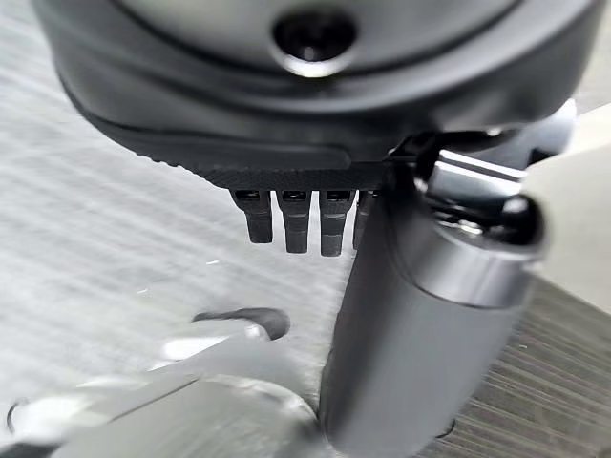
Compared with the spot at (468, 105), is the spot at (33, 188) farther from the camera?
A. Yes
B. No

A. Yes

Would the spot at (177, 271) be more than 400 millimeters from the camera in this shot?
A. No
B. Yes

B. Yes

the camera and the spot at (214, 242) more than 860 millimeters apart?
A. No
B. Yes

A. No

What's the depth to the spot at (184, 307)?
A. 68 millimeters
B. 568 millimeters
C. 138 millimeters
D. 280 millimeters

B. 568 millimeters

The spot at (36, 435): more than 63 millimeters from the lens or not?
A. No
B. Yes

B. Yes

